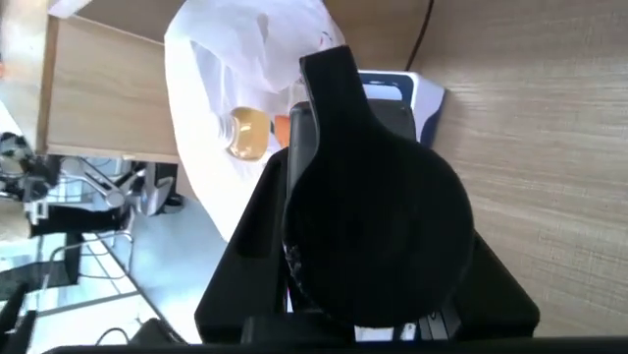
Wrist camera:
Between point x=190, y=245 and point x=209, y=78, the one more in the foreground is point x=209, y=78.
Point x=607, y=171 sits 25.8cm from the camera.
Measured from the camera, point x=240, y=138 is 34.1cm away.
